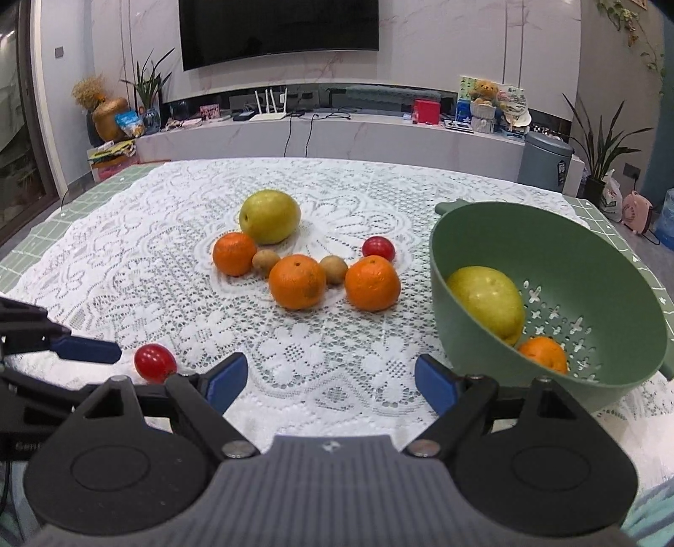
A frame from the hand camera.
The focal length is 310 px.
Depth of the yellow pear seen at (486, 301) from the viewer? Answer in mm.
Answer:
184 millimeters or so.
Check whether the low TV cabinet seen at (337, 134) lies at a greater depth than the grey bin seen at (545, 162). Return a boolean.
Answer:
True
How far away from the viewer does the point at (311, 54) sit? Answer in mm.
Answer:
I'd say 1429 millimeters.
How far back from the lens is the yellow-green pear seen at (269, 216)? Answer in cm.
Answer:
30.7 centimeters.
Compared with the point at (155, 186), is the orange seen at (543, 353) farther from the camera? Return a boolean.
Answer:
False
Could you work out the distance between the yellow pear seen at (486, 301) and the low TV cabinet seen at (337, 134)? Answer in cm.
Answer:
Roughly 150.5 centimeters in a straight line.
